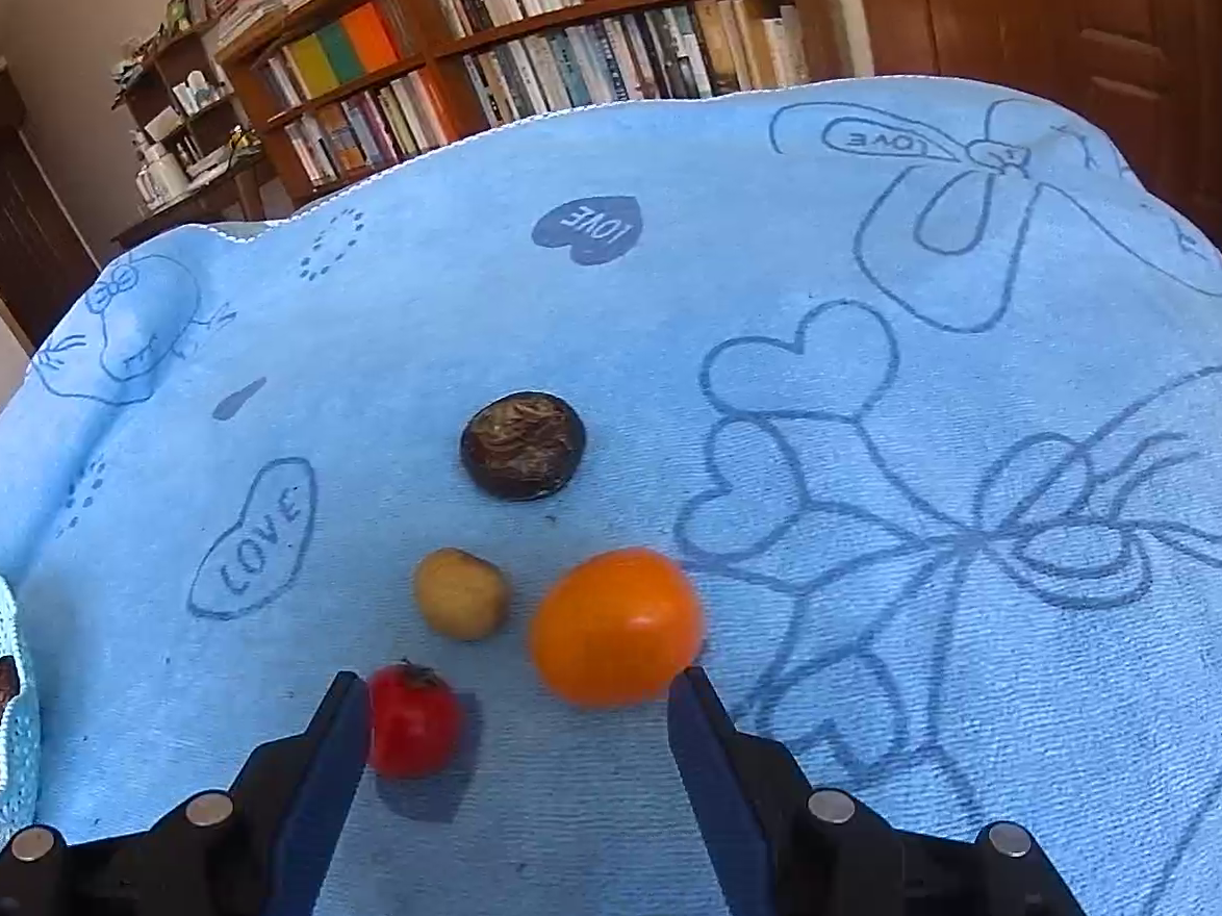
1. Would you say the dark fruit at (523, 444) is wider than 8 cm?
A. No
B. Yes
A
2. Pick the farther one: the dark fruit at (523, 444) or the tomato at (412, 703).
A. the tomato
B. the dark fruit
B
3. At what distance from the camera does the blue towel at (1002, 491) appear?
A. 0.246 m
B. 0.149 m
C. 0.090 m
B
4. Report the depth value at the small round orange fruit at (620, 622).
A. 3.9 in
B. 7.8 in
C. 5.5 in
C
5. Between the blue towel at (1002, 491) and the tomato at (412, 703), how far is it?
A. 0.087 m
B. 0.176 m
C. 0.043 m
B
